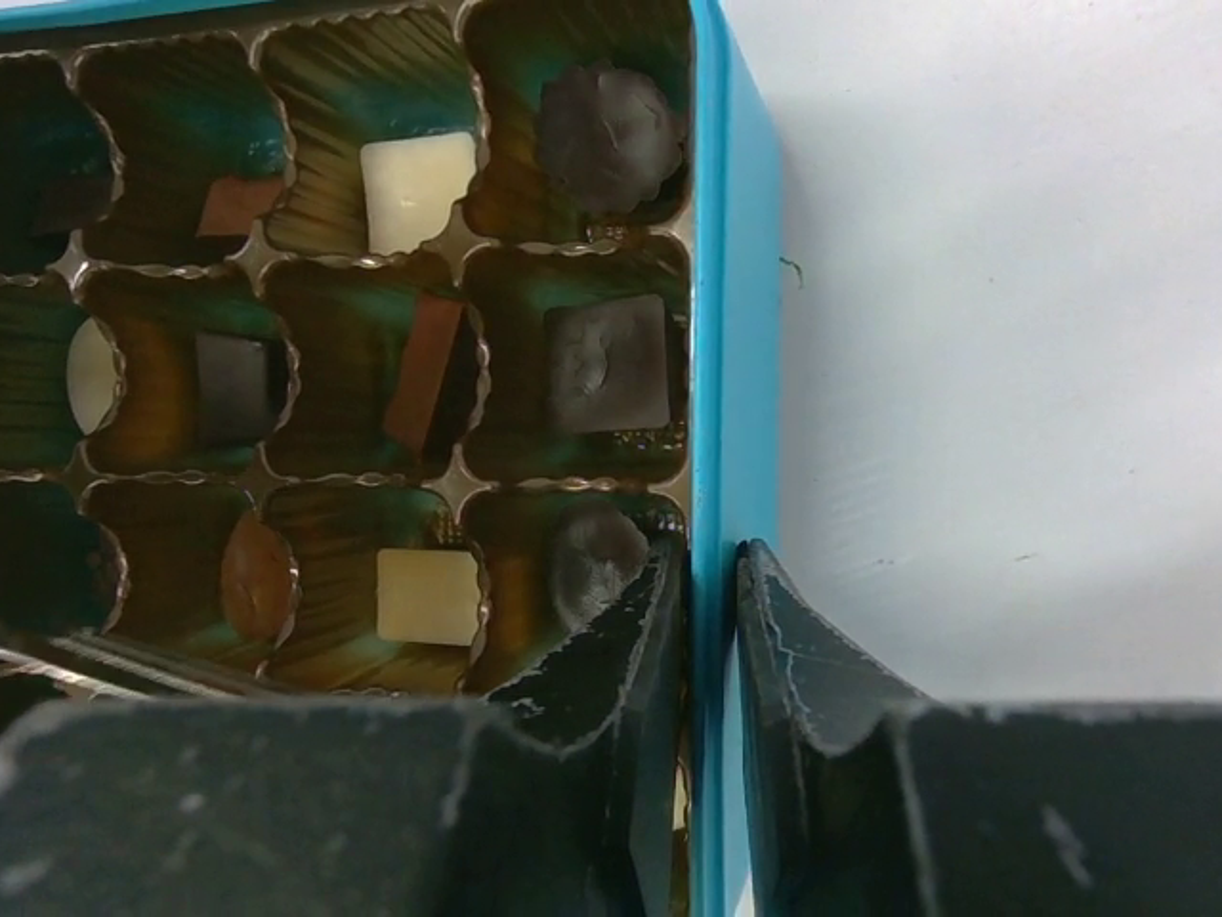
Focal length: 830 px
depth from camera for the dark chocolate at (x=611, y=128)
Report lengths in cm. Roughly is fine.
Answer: 16 centimetres
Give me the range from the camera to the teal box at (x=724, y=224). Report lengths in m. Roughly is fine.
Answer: 0.13 metres
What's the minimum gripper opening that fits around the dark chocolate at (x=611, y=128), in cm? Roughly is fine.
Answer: 3 centimetres
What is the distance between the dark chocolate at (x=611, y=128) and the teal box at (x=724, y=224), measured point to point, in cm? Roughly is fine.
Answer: 4 centimetres
